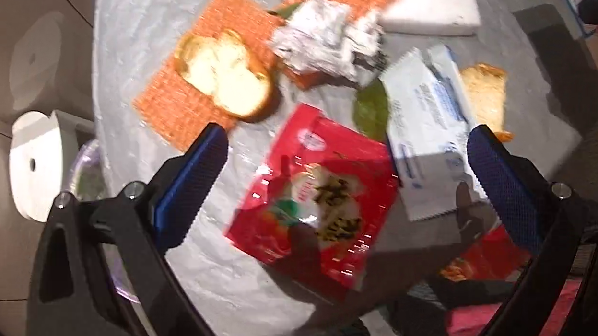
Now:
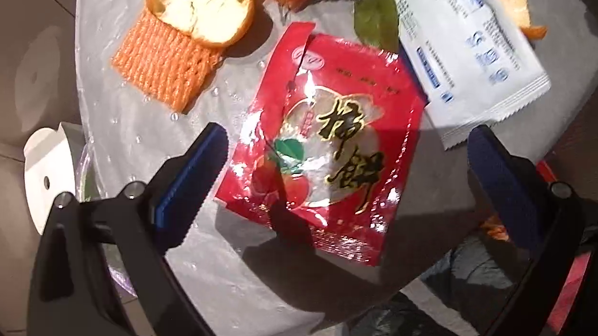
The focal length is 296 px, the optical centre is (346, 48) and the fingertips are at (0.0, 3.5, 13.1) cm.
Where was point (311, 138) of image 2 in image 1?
[306, 201]
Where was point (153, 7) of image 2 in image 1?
[179, 68]
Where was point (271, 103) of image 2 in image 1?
[277, 170]
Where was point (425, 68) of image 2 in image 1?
[404, 161]
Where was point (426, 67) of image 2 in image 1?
[405, 161]
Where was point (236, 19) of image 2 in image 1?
[255, 98]
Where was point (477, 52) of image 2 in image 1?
[447, 157]
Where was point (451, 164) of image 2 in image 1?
[414, 231]
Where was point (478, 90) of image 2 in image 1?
[443, 184]
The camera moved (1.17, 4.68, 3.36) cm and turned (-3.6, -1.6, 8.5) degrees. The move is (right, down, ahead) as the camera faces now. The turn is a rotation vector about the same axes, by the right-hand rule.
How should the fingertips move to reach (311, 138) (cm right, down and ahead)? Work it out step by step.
Match in image 1: (306, 201)
Lens distortion: too large to triangulate
Estimated depth ≈ 15.2 cm
Right of the camera ≈ -1.9 cm
Down from the camera ≈ 4.8 cm
Offset = (right, down, depth) − fingertips = (-1.9, 4.8, 15.2) − (0.0, 3.5, 13.1) = (-1.9, 1.3, 2.1) cm
Between the fingers? no
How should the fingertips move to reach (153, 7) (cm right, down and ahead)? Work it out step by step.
Match in image 1: (179, 68)
Lens distortion: too large to triangulate
Estimated depth ≈ 16.3 cm
Right of the camera ≈ -12.7 cm
Down from the camera ≈ -2.7 cm
Offset = (right, down, depth) − fingertips = (-12.7, -2.7, 16.3) − (0.0, 3.5, 13.1) = (-12.7, -6.2, 3.2) cm
Between the fingers? no
